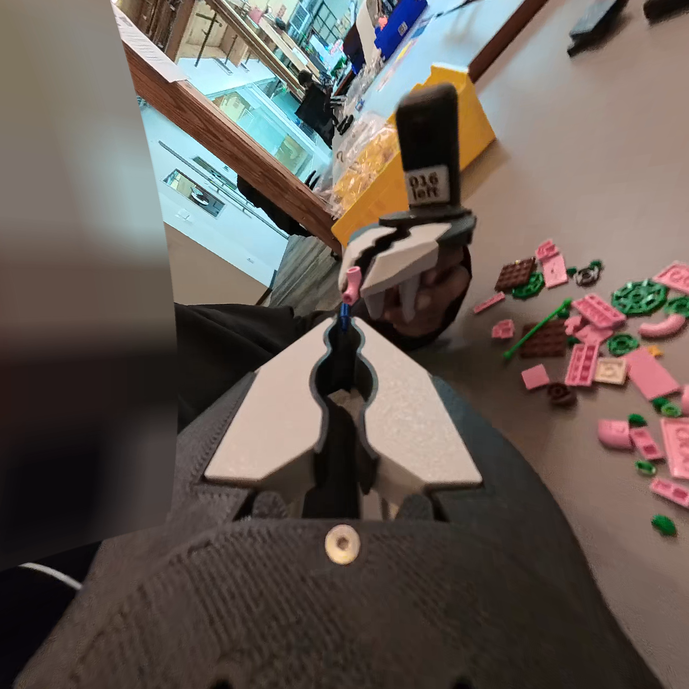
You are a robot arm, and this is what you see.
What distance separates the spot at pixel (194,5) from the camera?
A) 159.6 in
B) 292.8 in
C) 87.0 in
A
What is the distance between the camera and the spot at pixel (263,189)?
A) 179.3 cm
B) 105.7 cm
A
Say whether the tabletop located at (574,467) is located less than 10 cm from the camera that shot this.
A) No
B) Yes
A
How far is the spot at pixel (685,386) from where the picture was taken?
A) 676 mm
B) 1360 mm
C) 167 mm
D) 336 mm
C
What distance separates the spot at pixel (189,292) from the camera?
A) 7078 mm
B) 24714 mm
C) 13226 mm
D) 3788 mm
D
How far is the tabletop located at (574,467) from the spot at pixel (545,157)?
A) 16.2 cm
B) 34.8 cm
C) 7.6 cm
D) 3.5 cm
B
